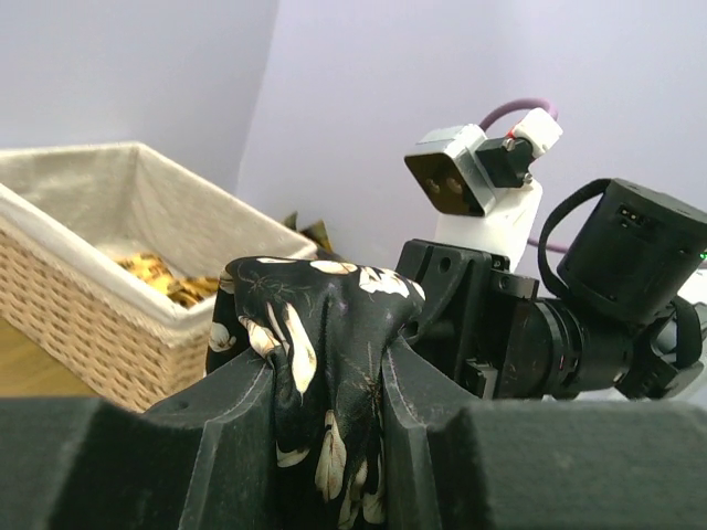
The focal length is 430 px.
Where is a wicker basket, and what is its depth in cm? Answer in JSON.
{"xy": [134, 345], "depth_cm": 43.5}
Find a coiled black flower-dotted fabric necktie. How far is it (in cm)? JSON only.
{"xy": [323, 320], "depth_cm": 10.1}
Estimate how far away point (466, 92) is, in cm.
73.9
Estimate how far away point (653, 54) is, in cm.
61.7
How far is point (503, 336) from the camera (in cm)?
19.5
